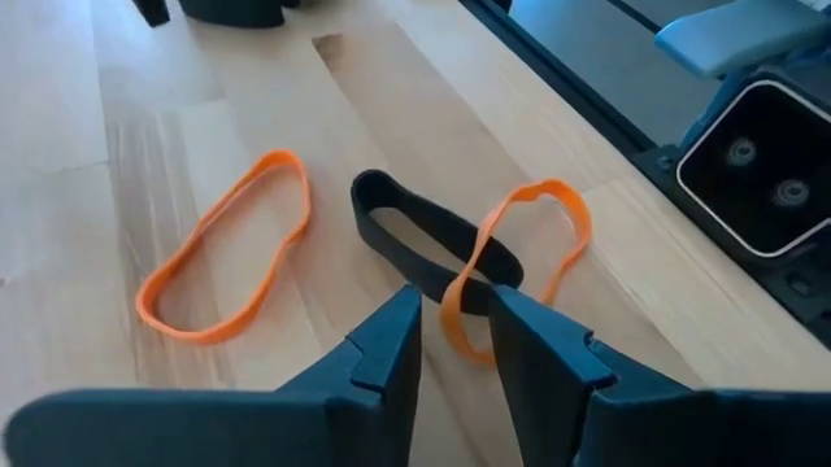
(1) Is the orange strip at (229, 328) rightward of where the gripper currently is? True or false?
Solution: false
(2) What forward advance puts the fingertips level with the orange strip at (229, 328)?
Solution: Estimated 0.5 cm.
